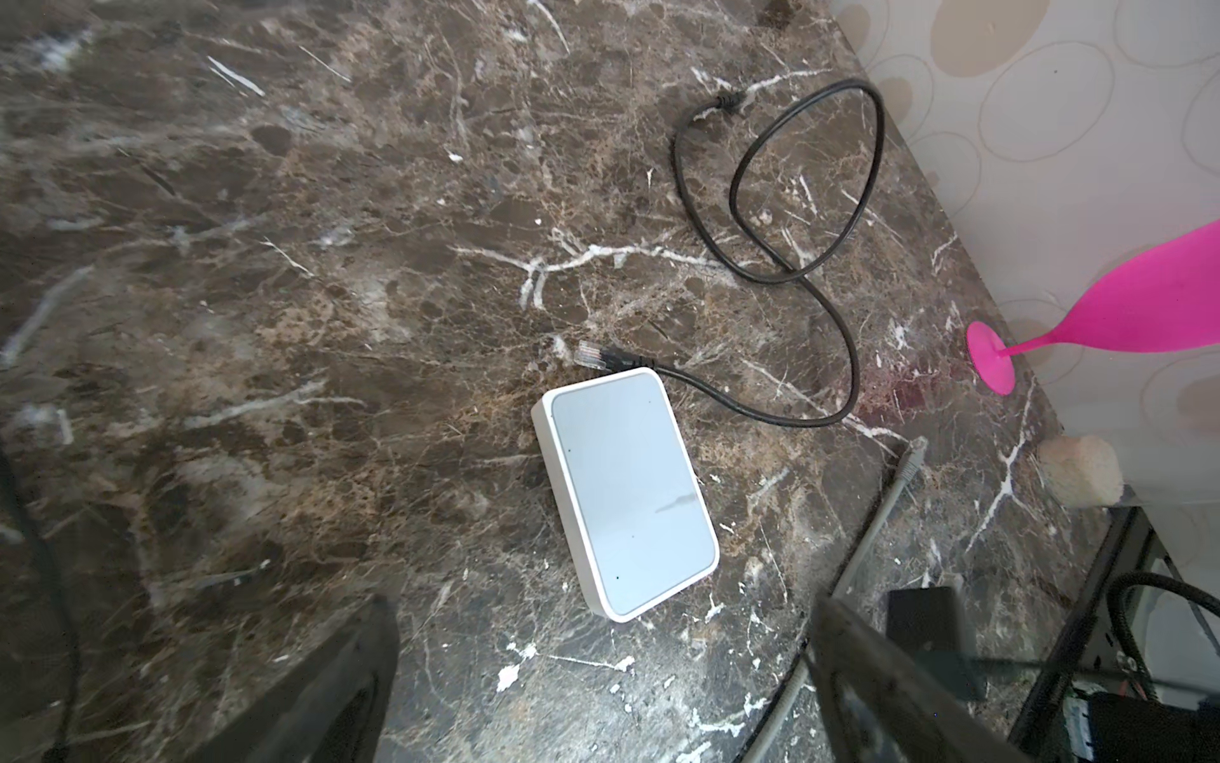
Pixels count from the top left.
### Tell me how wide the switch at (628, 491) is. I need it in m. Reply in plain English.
About 0.073 metres.

